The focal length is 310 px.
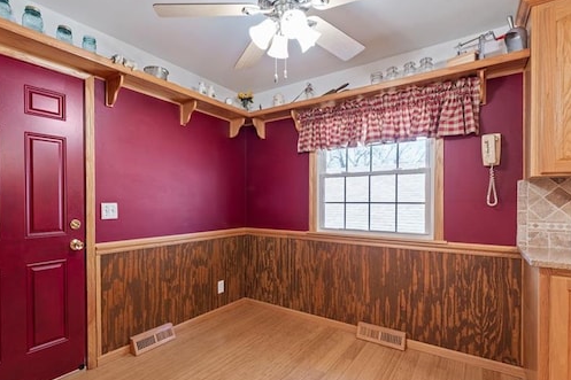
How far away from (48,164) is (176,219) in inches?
45.3

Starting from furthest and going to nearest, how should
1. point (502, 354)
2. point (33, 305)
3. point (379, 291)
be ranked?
point (379, 291)
point (502, 354)
point (33, 305)

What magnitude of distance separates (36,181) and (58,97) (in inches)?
23.5

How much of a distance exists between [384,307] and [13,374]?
2.76m

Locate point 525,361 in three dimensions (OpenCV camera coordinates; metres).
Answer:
(1.61, 1.17, 2.22)

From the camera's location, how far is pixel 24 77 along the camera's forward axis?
1.78 metres

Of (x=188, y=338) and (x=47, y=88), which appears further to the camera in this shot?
(x=188, y=338)

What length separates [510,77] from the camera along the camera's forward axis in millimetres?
2394

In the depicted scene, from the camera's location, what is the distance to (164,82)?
7.88ft

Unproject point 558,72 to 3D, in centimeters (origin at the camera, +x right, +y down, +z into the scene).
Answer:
(151, -65, 192)

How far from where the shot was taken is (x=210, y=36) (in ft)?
7.99

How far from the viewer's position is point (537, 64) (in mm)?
1983

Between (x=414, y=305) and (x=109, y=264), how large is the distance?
8.17ft

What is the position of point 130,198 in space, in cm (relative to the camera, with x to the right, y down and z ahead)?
(-129, 7, 241)

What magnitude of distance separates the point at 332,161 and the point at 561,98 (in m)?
1.70

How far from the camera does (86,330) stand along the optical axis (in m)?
2.06

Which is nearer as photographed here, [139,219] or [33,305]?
[33,305]

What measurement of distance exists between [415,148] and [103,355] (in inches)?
120

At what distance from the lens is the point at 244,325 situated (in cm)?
292

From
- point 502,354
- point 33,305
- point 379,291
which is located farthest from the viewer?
point 379,291

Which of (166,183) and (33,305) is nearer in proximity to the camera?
(33,305)

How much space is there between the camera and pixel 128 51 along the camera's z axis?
99.3 inches

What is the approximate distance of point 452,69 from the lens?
7.82 ft
